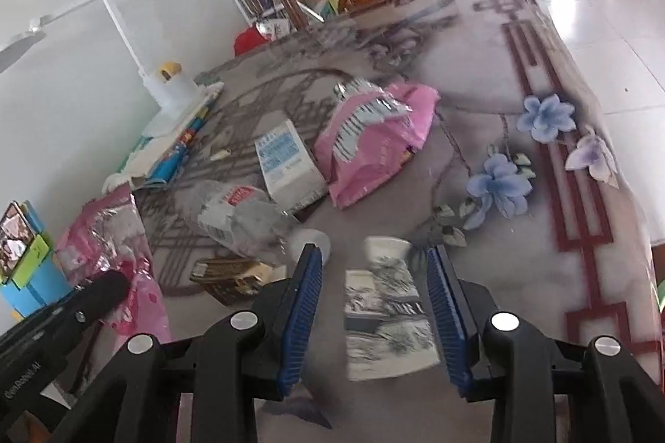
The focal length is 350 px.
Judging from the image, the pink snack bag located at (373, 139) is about 12.5 cm long.
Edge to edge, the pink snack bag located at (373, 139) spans 7.9 cm.
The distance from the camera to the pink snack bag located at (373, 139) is 28.8 cm.
